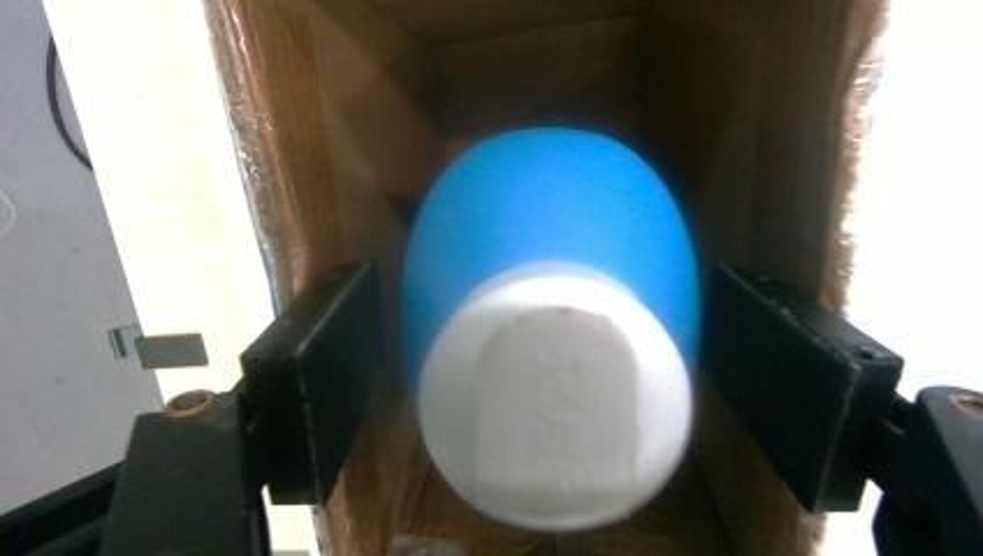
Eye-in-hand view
The real width of the white cap is roughly 3.0 centimetres.
Going straight from the white cap at (557, 399) to the bottle at (550, 288) covers 1.2 centimetres.
